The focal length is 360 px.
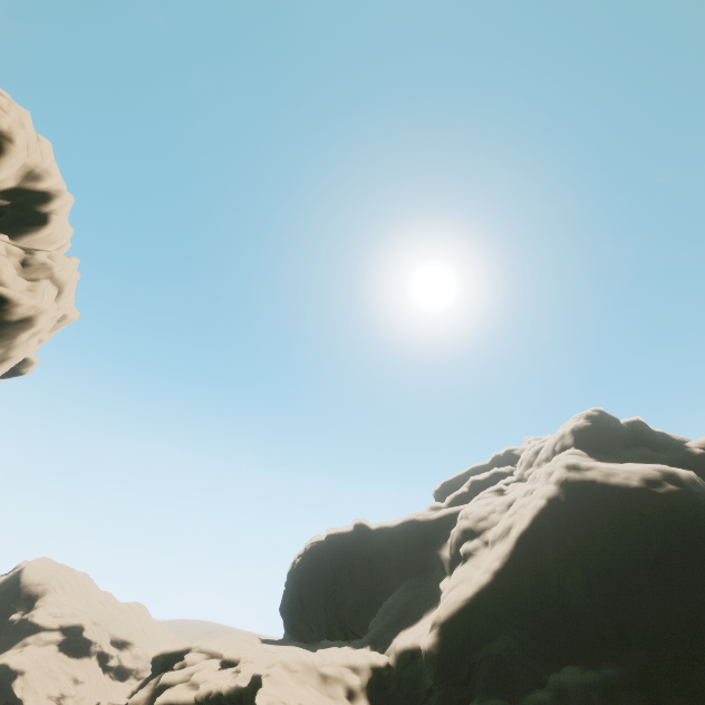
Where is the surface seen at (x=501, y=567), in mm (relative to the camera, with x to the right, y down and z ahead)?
(10478, 15109, 24977)

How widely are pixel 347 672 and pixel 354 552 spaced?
810 inches

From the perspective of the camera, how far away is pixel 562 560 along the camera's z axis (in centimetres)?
2448

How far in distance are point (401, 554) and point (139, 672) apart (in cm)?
6564

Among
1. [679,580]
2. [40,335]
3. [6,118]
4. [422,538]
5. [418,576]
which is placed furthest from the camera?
[422,538]

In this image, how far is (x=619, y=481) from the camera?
26648mm

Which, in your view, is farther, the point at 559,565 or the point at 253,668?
the point at 559,565

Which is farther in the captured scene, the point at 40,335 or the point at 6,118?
the point at 40,335

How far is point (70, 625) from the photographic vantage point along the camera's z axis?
66015 millimetres

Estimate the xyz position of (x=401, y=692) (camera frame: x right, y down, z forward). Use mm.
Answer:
(3108, 21611, 22623)

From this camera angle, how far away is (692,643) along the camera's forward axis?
19472 millimetres

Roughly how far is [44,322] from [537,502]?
39.4 metres

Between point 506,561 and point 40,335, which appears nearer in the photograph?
point 506,561

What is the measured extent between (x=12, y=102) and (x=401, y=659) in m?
45.4

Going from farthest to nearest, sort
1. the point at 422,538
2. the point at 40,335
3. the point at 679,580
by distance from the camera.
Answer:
the point at 422,538 > the point at 40,335 > the point at 679,580

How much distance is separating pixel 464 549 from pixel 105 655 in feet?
248

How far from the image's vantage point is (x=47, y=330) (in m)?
27.7

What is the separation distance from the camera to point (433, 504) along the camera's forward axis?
141 ft

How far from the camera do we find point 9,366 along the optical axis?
27816mm

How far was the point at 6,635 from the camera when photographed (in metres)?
63.1

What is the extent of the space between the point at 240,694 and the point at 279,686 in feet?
10.0

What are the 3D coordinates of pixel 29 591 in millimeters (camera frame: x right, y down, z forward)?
(-64150, 47710, 71197)

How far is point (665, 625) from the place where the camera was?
67.0 feet
